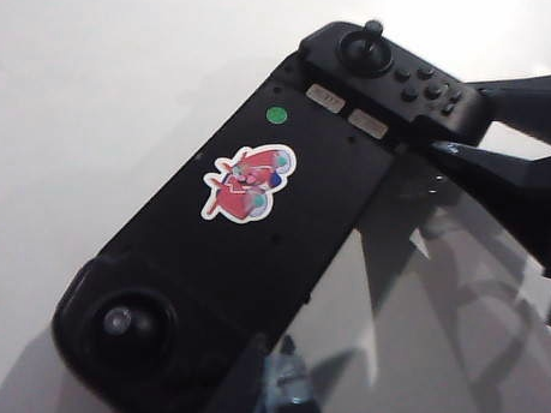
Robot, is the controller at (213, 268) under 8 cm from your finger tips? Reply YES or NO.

NO.

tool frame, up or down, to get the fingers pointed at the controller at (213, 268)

Down.

